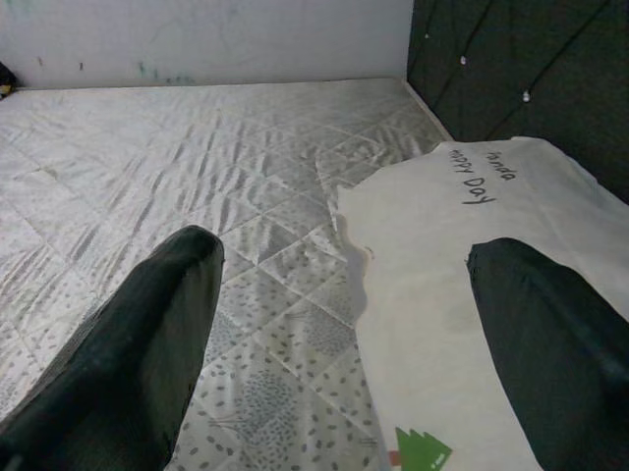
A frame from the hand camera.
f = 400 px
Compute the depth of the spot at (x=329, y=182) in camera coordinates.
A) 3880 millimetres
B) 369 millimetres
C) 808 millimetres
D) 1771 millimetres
C)
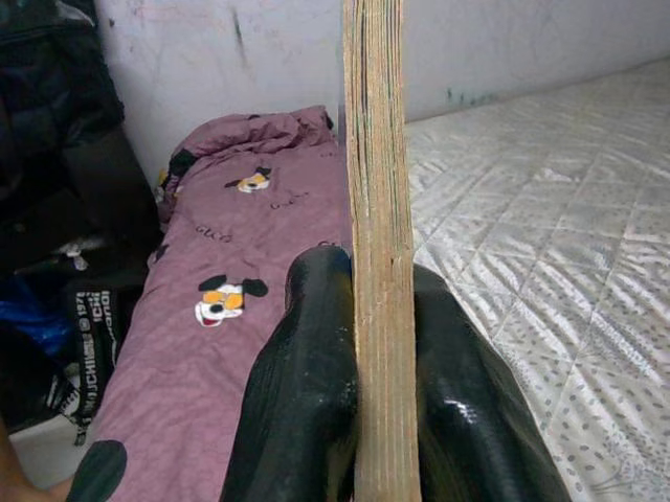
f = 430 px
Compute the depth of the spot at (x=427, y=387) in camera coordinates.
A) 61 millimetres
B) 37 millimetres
A)
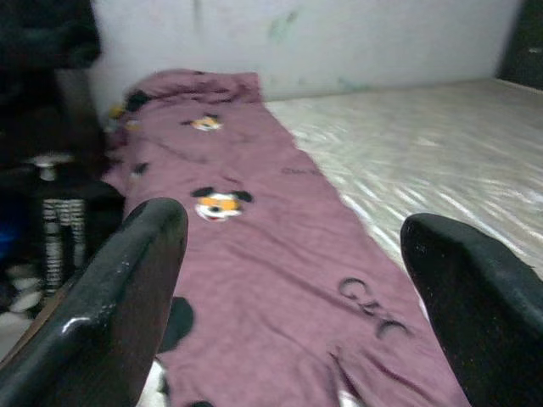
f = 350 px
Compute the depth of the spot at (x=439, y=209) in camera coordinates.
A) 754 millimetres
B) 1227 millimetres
A)
